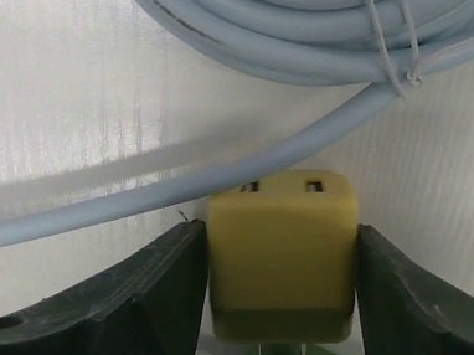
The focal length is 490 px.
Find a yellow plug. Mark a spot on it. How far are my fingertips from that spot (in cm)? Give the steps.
Where the fingertips would meet: at (278, 230), depth ~ 15.0 cm
Yellow plug: at (283, 229), depth ~ 12.7 cm
Forward = object depth - fingertip depth = 12.7 - 15.0 = -2.3 cm
Right of the fingertips ~ 0.2 cm
Down from the fingertips ~ -0.3 cm
Straight-line distance = sqrt(forward**2 + right**2 + down**2) = sqrt((-2.3)**2 + 0.2**2 + (-0.3)**2) = 2.3 cm
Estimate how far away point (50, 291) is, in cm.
16.3
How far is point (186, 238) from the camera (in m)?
0.124
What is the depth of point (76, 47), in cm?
13.6
